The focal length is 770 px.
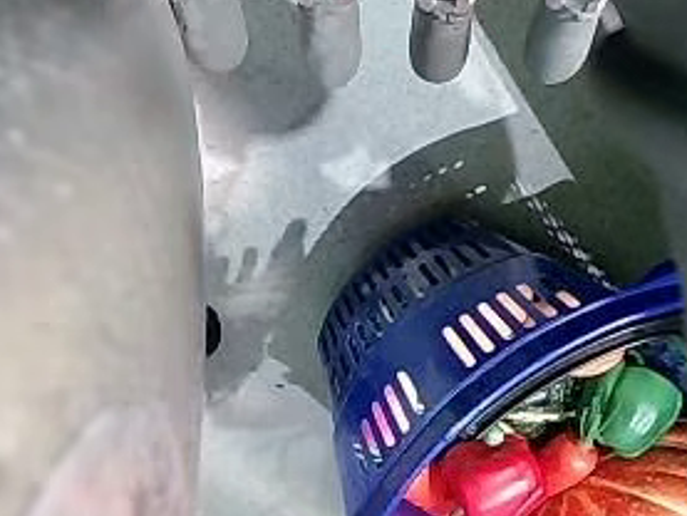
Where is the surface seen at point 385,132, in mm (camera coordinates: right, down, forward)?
(39, -115, 715)

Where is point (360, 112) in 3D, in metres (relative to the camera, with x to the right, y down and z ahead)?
(0.016, -0.131, 0.703)

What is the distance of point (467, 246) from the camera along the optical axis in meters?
0.615

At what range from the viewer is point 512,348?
427 mm

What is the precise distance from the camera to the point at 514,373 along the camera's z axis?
422 mm

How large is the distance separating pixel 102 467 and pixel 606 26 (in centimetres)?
11.5

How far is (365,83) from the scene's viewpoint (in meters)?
0.691

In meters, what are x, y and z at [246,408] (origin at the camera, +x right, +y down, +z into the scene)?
(-0.105, 0.164, 0.854)

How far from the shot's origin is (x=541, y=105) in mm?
713

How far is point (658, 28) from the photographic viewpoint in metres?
0.064

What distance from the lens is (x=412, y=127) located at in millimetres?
717

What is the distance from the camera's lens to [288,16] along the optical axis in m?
0.653

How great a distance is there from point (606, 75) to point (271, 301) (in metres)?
0.725

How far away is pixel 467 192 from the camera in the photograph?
2.446 ft

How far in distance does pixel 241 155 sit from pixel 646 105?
2.145 feet
